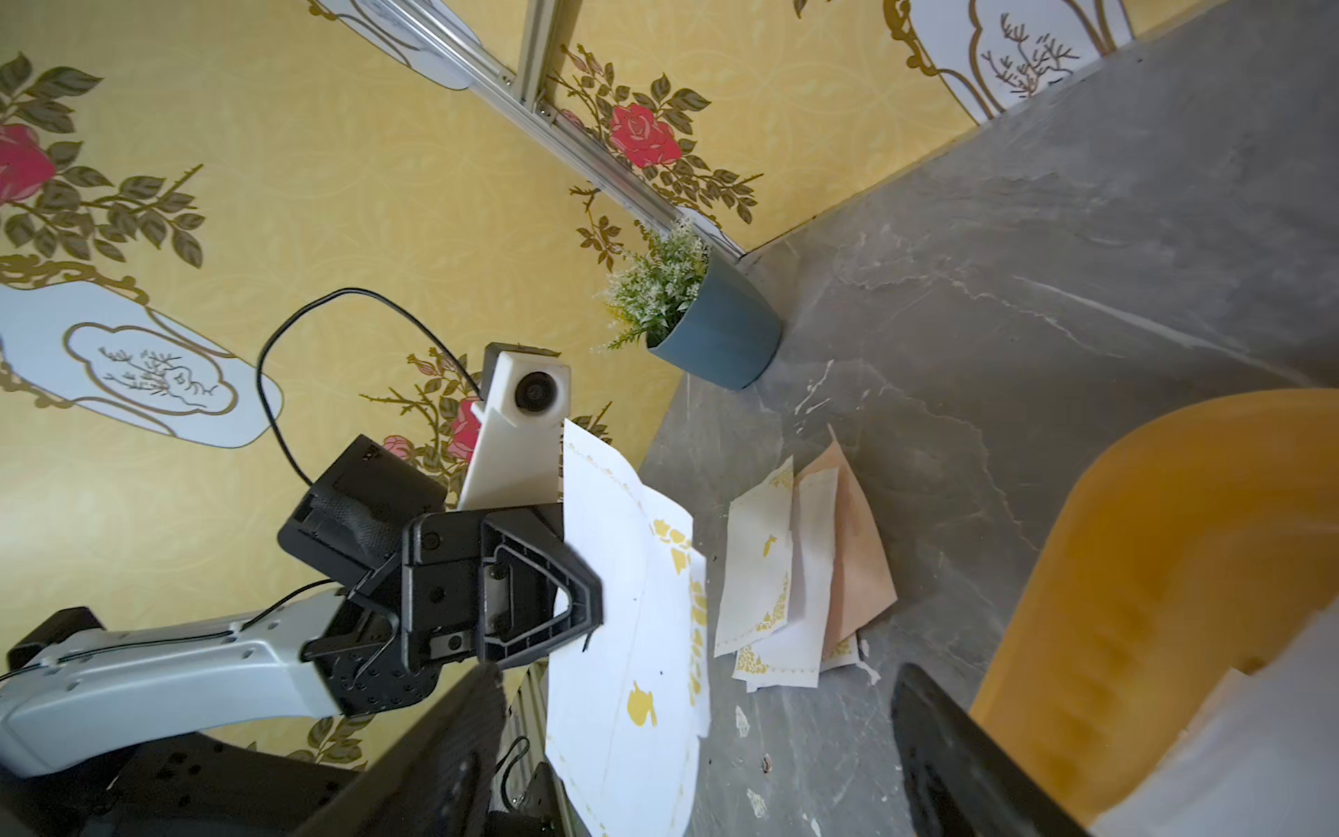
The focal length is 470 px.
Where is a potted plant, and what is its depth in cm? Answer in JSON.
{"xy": [681, 300], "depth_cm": 50.6}
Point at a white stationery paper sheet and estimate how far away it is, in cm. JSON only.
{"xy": [755, 594], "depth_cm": 38.1}
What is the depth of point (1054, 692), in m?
0.169
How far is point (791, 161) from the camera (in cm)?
60.3
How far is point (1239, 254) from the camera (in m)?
0.226
